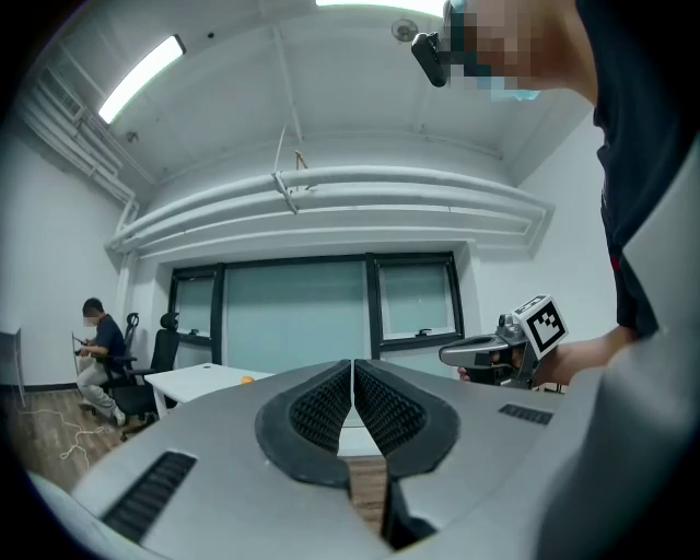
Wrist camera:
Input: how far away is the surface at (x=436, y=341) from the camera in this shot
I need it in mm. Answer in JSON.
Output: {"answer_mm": 1482}
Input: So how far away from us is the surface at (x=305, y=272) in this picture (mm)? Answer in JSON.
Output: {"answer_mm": 1691}
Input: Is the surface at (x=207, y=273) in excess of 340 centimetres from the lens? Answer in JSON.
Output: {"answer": false}
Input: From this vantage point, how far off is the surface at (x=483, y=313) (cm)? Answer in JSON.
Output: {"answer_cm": 124.3}
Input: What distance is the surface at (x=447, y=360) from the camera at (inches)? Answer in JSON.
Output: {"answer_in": 8.5}
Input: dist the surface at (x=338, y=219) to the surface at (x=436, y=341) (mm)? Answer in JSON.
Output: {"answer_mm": 1508}
